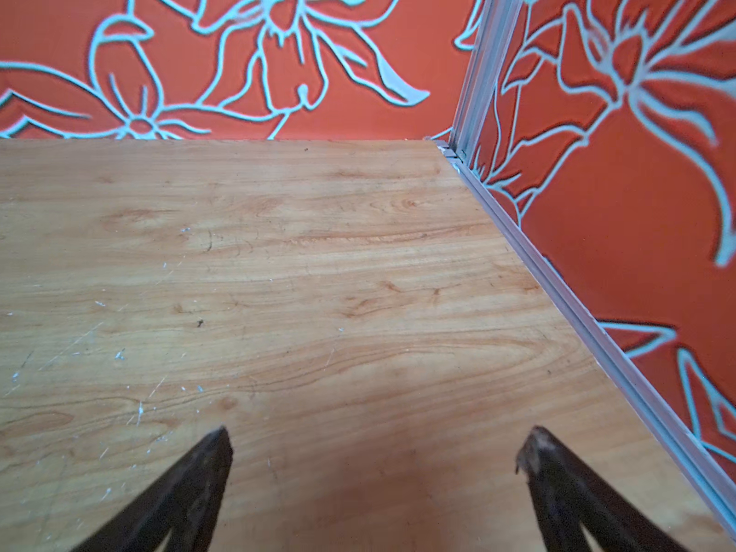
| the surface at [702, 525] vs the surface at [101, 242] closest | The surface at [702, 525] |
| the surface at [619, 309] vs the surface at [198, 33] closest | The surface at [619, 309] |
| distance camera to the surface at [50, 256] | 25 centimetres |
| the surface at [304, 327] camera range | 23 centimetres |
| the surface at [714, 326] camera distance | 23 centimetres |
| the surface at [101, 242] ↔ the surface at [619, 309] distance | 47 centimetres |
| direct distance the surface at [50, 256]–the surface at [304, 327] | 21 centimetres |
